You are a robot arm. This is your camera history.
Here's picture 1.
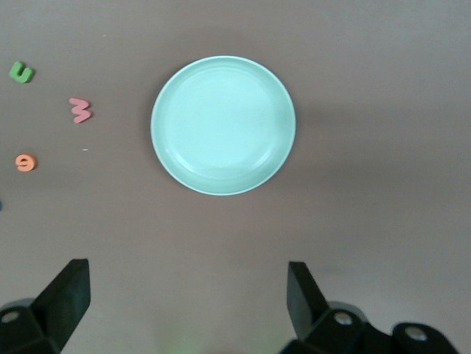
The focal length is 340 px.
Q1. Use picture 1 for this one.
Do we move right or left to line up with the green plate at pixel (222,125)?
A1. Measured against the claw, the green plate at pixel (222,125) lies right.

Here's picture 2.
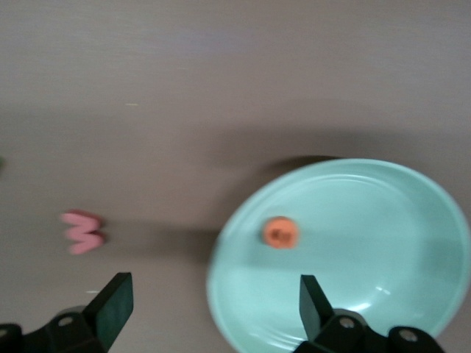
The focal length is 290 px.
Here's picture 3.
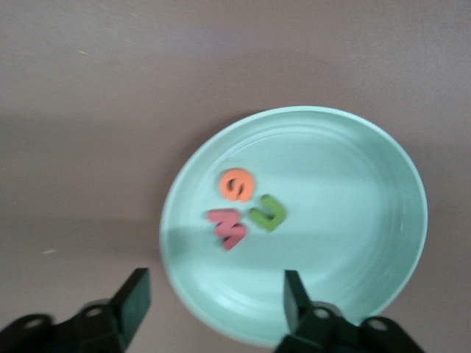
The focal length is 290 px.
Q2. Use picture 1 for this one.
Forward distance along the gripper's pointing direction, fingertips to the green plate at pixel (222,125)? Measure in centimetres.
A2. The gripper's remaining advance to be level with the green plate at pixel (222,125) is 33 cm.

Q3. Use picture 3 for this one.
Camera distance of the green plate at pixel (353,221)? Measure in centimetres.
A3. Relative to the camera, the green plate at pixel (353,221) sits at a depth of 23 cm.

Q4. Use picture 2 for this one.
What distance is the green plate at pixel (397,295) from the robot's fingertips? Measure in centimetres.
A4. Distance from the fingertips to the green plate at pixel (397,295): 17 cm.

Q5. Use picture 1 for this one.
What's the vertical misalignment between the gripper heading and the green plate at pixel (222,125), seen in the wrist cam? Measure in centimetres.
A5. The up/down move of the end effector in its own frame that lines it up with the green plate at pixel (222,125) is 5 cm up.

